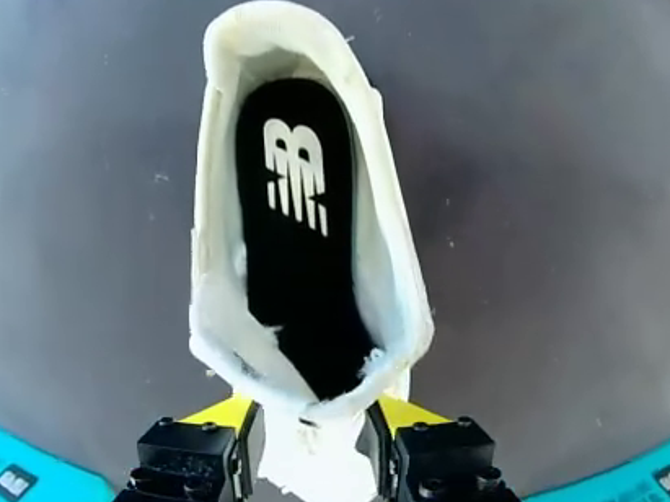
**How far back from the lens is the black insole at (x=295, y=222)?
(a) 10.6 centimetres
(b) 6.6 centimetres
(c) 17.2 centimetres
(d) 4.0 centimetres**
c

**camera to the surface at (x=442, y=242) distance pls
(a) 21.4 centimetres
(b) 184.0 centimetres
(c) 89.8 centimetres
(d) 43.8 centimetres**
a

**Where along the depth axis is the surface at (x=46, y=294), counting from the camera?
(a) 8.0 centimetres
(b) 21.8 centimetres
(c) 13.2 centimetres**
b

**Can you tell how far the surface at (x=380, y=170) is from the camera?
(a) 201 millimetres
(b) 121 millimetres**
b

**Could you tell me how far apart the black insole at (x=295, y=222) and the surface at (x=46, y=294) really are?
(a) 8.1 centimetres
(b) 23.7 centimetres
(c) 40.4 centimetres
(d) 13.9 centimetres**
b

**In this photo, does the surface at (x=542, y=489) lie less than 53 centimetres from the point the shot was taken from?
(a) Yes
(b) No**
a

